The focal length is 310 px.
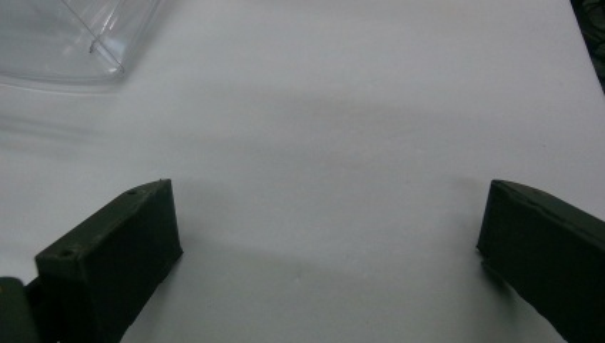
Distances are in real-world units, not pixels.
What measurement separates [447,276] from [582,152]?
0.236 feet

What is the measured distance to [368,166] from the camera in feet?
0.359

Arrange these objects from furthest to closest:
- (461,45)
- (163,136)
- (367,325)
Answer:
(461,45)
(163,136)
(367,325)

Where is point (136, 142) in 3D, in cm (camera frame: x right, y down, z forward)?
(-6.1, -1.1, 11.4)

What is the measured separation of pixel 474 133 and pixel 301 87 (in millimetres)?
68

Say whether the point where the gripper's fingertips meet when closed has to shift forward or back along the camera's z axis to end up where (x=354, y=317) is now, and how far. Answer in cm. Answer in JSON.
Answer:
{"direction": "back", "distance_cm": 2.5}

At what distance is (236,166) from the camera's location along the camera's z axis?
0.360 feet

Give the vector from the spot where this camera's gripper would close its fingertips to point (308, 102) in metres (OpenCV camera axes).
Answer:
(-0.006, -0.034, 0.010)

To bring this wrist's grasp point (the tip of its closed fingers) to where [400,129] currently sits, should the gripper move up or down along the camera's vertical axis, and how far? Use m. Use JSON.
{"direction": "up", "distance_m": 0.022}

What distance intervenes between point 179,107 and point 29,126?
0.185ft

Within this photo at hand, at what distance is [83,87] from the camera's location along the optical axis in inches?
4.98

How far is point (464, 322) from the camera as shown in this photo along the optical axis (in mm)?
87

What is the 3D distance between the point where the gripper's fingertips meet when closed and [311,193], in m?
0.009

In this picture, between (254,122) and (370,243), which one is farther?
(254,122)

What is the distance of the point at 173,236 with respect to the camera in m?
0.081

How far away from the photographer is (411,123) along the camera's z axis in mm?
117

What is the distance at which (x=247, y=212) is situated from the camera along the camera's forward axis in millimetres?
102

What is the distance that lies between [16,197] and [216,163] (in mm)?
67

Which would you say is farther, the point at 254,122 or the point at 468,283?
the point at 254,122

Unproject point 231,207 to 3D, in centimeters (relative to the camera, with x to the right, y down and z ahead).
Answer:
(-2.3, 1.2, 10.3)

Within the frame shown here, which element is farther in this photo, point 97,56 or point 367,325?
point 97,56

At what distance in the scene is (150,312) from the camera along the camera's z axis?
0.079 meters

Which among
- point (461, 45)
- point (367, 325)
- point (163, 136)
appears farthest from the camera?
point (461, 45)

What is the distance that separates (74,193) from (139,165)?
2.3cm

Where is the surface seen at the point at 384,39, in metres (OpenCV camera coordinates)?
(0.037, -0.059, 0.139)

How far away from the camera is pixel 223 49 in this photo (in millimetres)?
136

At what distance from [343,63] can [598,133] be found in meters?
0.100
